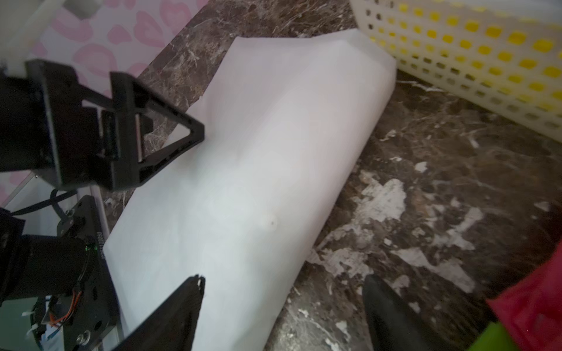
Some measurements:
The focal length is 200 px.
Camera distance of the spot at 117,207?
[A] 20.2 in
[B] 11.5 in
B

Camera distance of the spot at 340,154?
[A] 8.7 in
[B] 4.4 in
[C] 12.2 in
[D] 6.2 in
D

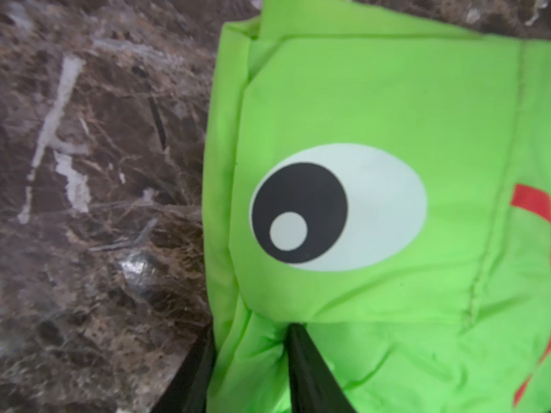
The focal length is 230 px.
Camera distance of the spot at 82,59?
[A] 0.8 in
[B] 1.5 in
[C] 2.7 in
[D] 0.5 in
C

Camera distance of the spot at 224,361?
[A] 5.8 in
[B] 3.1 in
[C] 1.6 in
B

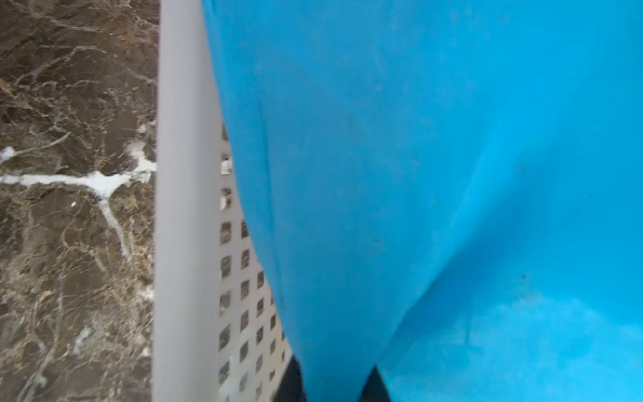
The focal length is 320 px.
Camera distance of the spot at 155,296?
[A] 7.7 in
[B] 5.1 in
A

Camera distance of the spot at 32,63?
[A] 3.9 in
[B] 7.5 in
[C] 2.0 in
B

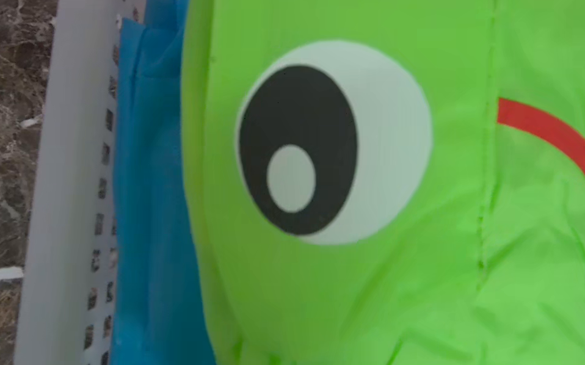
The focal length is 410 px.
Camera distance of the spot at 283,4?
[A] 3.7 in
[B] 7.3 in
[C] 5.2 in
A

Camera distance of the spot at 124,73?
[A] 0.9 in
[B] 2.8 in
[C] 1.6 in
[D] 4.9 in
D

